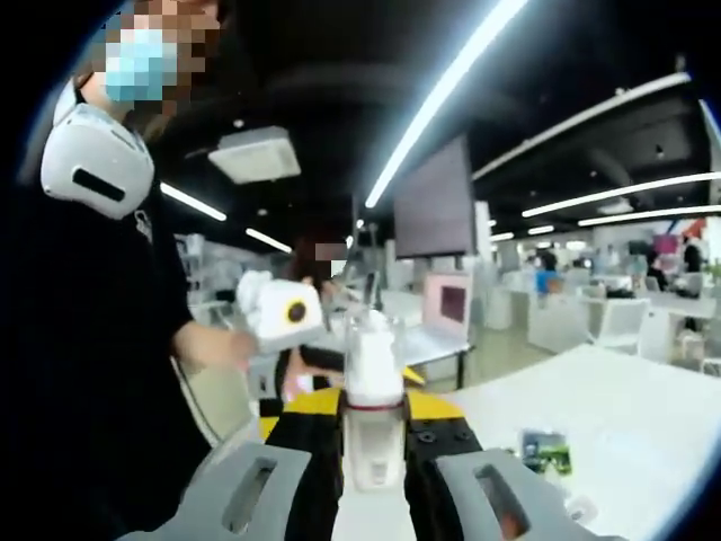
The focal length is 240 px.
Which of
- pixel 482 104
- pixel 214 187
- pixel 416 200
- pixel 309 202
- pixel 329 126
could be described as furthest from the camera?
pixel 309 202

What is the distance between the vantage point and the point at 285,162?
98.14 inches

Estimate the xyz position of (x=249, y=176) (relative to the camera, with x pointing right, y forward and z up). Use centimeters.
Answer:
(-165.0, 259.5, 139.1)

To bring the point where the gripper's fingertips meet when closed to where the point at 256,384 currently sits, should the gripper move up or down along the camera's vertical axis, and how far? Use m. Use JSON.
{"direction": "down", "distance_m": 0.038}

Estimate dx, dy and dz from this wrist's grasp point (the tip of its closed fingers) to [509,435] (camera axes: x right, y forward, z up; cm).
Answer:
(30.5, 28.7, -30.6)

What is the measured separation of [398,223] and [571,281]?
9.241 feet

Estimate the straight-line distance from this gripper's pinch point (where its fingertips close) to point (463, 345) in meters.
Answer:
0.688

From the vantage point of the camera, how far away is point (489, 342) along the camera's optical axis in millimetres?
3157

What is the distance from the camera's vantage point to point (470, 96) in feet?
5.801

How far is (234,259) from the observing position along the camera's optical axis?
200.93 inches

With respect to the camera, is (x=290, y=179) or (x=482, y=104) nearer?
(x=482, y=104)

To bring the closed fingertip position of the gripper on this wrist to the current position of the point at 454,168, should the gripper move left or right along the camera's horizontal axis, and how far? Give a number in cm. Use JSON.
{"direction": "right", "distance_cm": 23.2}

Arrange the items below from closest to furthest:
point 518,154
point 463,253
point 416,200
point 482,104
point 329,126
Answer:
point 463,253 < point 416,200 < point 482,104 < point 329,126 < point 518,154

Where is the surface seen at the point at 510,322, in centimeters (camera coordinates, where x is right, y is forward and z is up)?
(209.2, 325.6, -62.3)

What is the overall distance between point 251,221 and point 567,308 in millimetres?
6283

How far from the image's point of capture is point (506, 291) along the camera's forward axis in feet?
10.746

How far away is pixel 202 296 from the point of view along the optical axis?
4462mm

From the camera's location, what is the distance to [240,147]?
1924 mm

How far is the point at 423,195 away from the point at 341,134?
2274mm

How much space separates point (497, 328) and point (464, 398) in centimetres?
345.5

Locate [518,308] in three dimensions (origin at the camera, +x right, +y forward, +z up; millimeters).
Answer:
(2096, 3054, -375)

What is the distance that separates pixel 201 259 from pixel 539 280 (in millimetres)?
6567

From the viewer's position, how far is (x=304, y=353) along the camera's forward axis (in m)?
0.258

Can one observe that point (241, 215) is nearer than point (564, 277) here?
No

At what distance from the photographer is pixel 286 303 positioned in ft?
0.712

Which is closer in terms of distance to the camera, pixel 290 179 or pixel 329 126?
pixel 329 126

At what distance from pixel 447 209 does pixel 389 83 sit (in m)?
1.904
